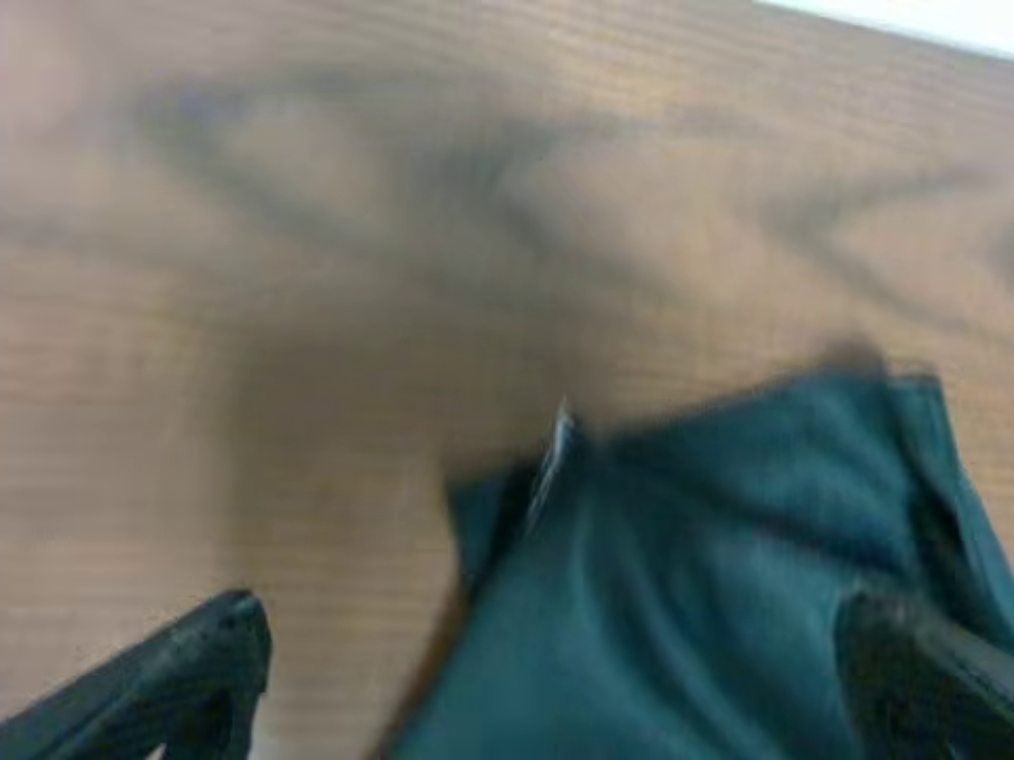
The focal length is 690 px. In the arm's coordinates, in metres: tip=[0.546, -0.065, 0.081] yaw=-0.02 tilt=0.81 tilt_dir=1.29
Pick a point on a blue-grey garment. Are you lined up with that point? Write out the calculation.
Blue-grey garment: pixel (672, 549)
Spot straight below the gripper: (460, 617)
Offset right in the image: about 0.059 m
Offset up in the image: about 0.018 m
Image right, in the arm's axes = (cos(yaw), sin(yaw)) = (cos(-0.02), sin(-0.02)) = (1.000, -0.020)
Image up, in the arm's axes = (-sin(yaw), cos(yaw)) = (0.020, 1.000)
Move = offset right * image right + offset up * image up = 0.059 * (1.000, -0.020) + 0.018 * (0.020, 1.000) = (0.059, 0.017) m
Target = tip + move = (0.546, -0.065) + (0.059, 0.017) = (0.605, -0.048) m
Distance to move = sqrt(0.059^2 + 0.017^2) = 0.061 m
Lined up (within 0.02 m)? 0.061 >= 0.02, so no
